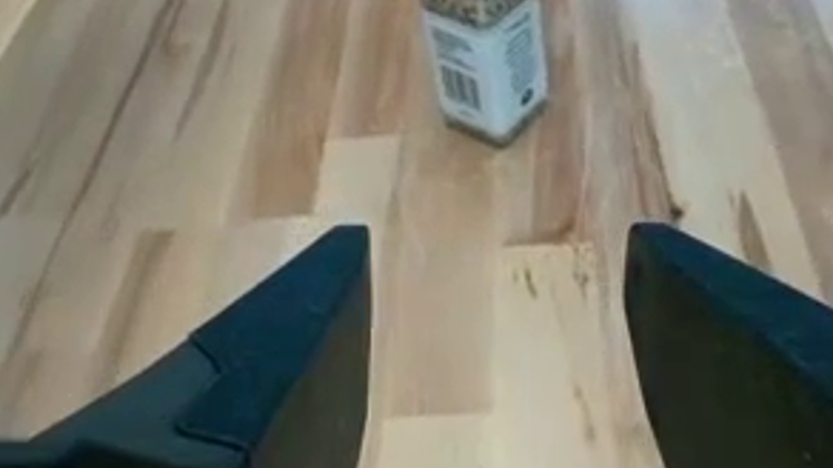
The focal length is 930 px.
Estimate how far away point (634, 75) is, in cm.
48.7
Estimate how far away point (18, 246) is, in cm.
46.9
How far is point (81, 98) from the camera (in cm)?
55.9
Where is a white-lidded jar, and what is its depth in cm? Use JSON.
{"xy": [477, 27], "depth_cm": 41.2}
